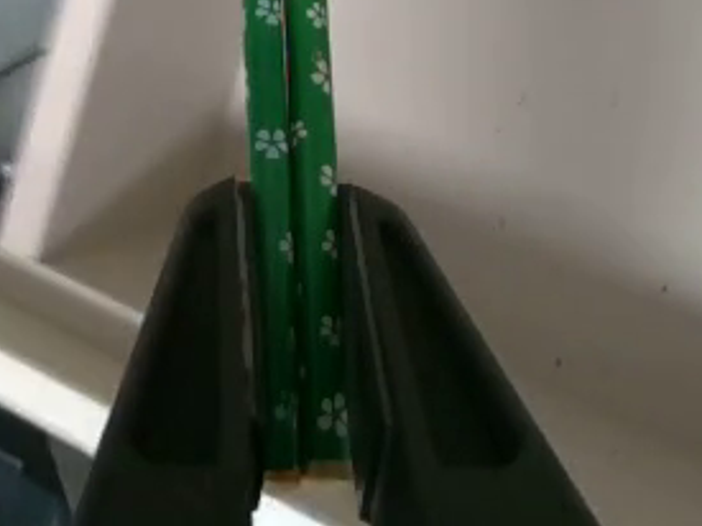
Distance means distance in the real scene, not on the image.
The straight-line distance between the point at [611, 1] and the point at [516, 261] is 12 centimeters.
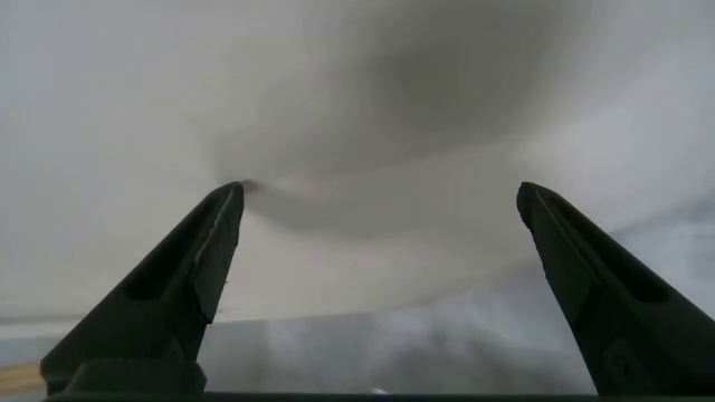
The straight-line distance between the point at [258, 381] and the point at [508, 348] is 56 centimeters.
